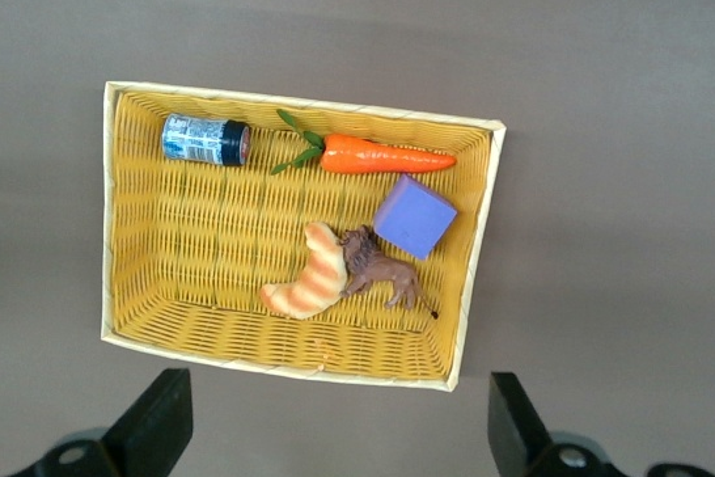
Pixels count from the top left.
> Relative to my gripper, is the striped croissant on the left or the right? Answer in a sentence.
The lateral correction needed for the striped croissant is to the left.
> to reach the purple block the gripper should move how much each direction in its frame
Answer in a sentence.
Relative to the gripper's fingertips, the purple block is positioned 5.1 centimetres to the right, 0.1 centimetres up and 35.1 centimetres forward.
> Tell me the along-axis distance from the gripper's tips to the striped croissant. Answer in a sentence.
The gripper's remaining advance to be level with the striped croissant is 38.7 centimetres.
